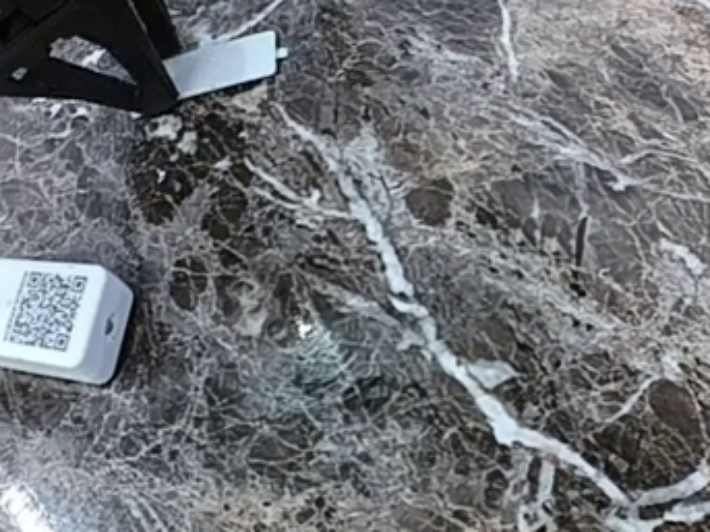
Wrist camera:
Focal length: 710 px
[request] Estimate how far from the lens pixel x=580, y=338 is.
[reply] About 0.195 m
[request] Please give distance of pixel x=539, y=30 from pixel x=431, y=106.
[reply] About 0.052 m
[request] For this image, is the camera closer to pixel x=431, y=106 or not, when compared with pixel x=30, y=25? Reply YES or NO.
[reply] NO
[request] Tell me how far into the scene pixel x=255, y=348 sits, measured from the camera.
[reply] About 0.217 m
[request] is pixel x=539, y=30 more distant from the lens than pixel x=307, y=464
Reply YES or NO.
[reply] YES
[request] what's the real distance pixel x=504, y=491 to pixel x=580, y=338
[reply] About 0.049 m
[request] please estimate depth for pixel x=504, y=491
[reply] About 0.182 m
